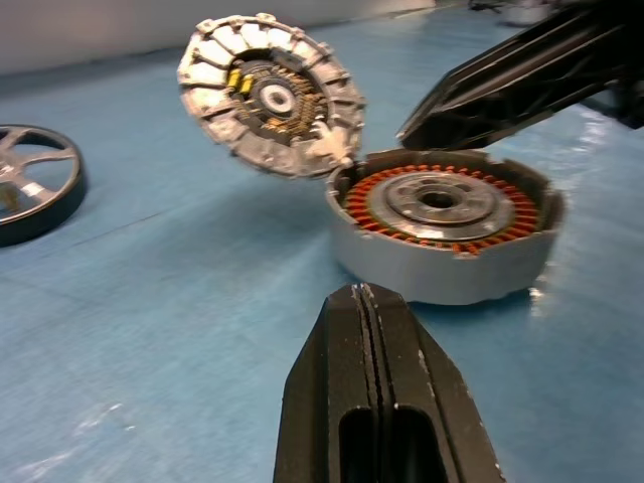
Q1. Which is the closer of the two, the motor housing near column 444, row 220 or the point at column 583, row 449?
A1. The point at column 583, row 449 is nearer the lens.

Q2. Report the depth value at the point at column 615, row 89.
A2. Roughly 13.9 centimeters from the viewpoint.

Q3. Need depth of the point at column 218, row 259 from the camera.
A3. I'd say 18.5 centimeters.

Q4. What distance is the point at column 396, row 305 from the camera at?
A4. Somewhere near 8.3 centimeters.

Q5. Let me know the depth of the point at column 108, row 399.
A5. Its depth is about 12.7 centimeters.

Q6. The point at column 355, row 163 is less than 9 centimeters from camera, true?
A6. nope

